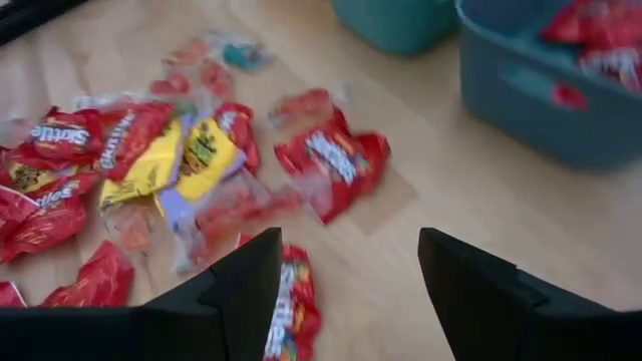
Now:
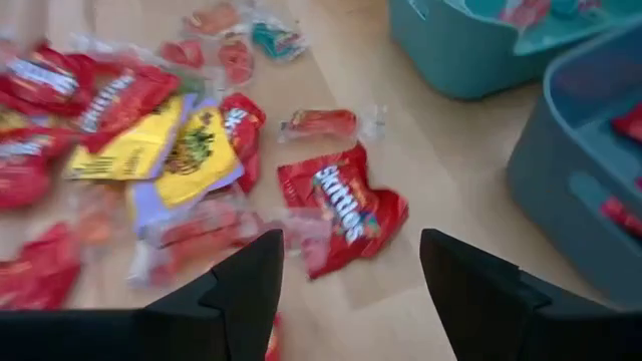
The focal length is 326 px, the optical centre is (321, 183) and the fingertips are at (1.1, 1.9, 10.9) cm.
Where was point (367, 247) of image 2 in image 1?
[364, 182]
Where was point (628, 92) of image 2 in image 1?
[545, 7]
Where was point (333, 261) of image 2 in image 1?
[338, 203]
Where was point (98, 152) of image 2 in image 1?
[122, 179]
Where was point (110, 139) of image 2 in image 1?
[129, 166]
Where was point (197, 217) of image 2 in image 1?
[216, 202]
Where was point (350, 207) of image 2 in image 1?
[341, 157]
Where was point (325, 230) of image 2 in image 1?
[325, 180]
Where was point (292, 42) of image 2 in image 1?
[258, 52]
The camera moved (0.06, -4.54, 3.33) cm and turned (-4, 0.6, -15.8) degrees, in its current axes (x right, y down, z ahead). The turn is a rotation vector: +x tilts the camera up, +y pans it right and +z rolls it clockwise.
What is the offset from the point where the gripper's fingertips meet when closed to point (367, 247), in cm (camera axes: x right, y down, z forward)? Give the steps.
In image 1: (364, 182)
Lens distortion: small
With the camera's turn undone = (364, 182) rotated by (4, -0.6, 15.8) degrees = (362, 171)
Shift in y = 171 − 247 = -76 px
Pixels from centre = 171 − 183 = -12 px
Depth = (focal length × move down − pixels from centre × move ahead) ÷ shift = (326 × (-4.54) − (-12) × 3.33) ÷ (-76) = (-1480.04 − (-39.96)) ÷ (-76) = -1440.08 ÷ (-76) = 18.9 cm
Right of the camera = (x − centre x) × depth ÷ focal length = (367 − 321) × 18.9 ÷ 326 = 2.7 cm
Down from the camera = (y − centre y) × depth ÷ focal length = (247 − 183) × 18.9 ÷ 326 = 3.7 cm
From the fingertips = (right, down, depth) − fingertips = (2.7, 3.7, 18.9) − (1.1, 1.9, 10.9) = (1.6, 1.8, 8.0) cm
Would the fingertips close on that exact spot? no
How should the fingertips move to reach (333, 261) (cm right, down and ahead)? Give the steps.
In image 1: (338, 203)
Lens distortion: small
With the camera's turn undone = (338, 203) rotated by (4, -0.6, 15.8) degrees = (332, 184)
Shift in y = 184 − 261 = -77 px
Pixels from centre = 184 − 183 = 1 px
Depth = (focal length × move down − pixels from centre × move ahead) ÷ shift = (326 × (-4.54) − 1 × 3.33) ÷ (-77) = (-1480.04 − 3.33) ÷ (-77) = -1483.37 ÷ (-77) = 19.3 cm
Right of the camera = (x − centre x) × depth ÷ focal length = (333 − 321) × 19.3 ÷ 326 = 0.7 cm
Down from the camera = (y − centre y) × depth ÷ focal length = (261 − 183) × 19.3 ÷ 326 = 4.6 cm
From the fingertips = (right, down, depth) − fingertips = (0.7, 4.6, 19.3) − (1.1, 1.9, 10.9) = (-0.4, 2.7, 8.4) cm
Would the fingertips close on that exact spot? no
